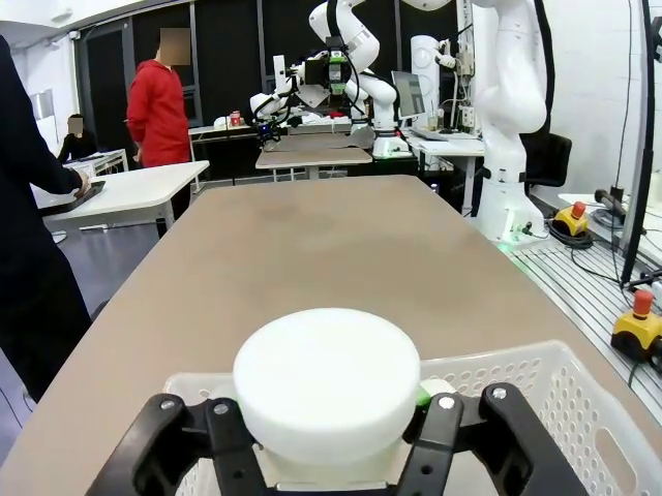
- pixel (375, 229) depth: 0.66 metres
- pixel (458, 164) camera depth: 2.19 metres
- pixel (489, 115) distance from pixel (476, 54): 4.41 metres
